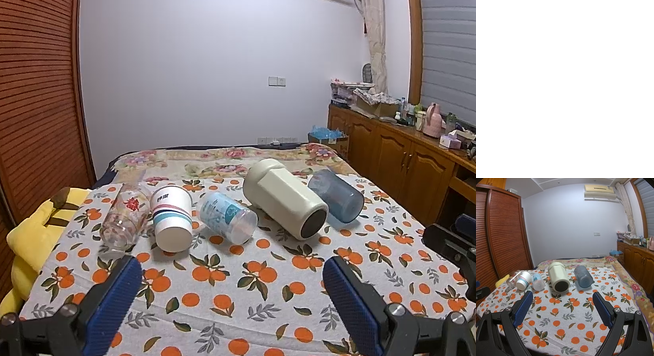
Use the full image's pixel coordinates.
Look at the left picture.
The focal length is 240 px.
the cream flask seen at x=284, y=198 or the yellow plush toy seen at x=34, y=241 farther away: The yellow plush toy.
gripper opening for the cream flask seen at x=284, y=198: 76 mm.
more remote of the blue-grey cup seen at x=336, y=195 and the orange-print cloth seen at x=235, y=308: The blue-grey cup.
